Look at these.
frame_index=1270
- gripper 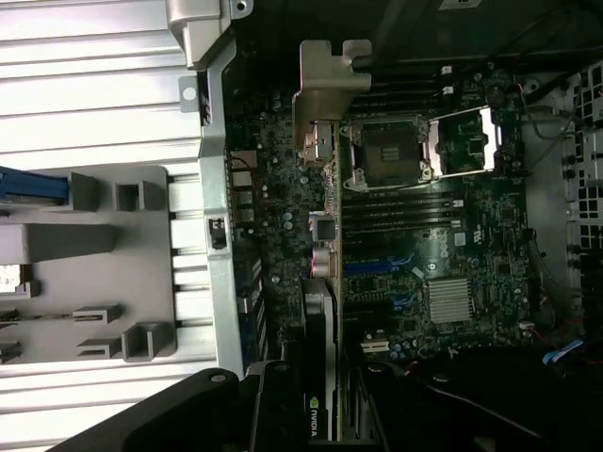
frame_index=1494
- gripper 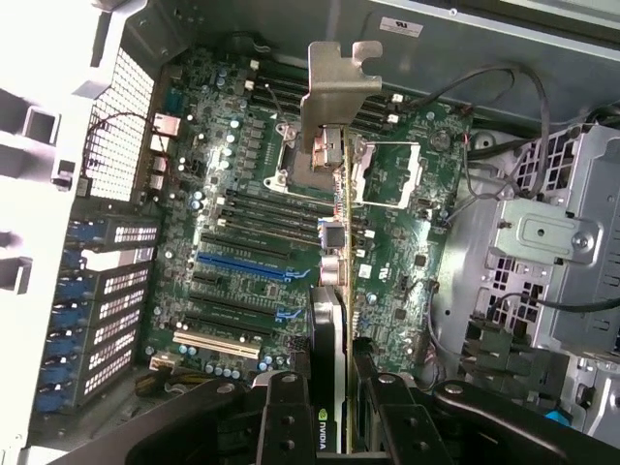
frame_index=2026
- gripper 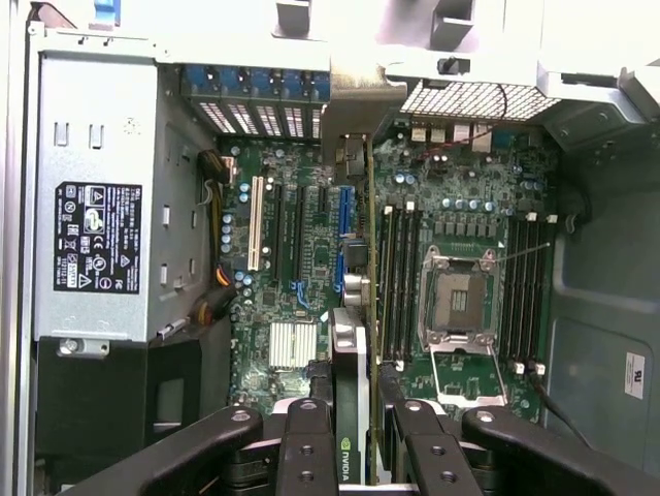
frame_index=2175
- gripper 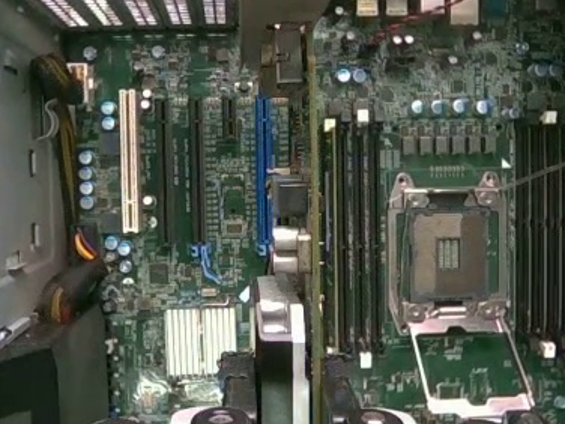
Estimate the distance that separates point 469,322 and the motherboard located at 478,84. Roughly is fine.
Approx. 15 cm
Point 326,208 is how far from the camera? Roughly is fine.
Approx. 37 cm
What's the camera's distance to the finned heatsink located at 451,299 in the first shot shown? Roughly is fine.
Approx. 39 cm
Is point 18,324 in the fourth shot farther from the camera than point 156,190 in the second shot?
No
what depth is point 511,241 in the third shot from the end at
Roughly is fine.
Approx. 31 cm
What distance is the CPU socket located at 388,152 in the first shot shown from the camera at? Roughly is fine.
Approx. 38 cm
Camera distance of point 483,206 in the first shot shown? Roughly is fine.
Approx. 39 cm
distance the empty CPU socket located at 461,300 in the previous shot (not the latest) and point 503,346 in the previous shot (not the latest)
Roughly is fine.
Approx. 6 cm
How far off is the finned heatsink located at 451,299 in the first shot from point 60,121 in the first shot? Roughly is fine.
Approx. 46 cm
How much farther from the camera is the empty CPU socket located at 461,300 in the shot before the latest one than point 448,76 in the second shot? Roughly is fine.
5 cm
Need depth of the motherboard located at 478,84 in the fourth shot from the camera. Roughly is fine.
Approx. 38 cm
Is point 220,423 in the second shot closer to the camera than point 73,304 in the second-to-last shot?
Yes
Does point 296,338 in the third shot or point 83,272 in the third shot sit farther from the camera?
Point 296,338 in the third shot
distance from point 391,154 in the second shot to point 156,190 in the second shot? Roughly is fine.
Approx. 24 cm
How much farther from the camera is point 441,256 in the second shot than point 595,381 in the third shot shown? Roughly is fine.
6 cm
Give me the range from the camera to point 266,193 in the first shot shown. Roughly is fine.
Approx. 38 cm
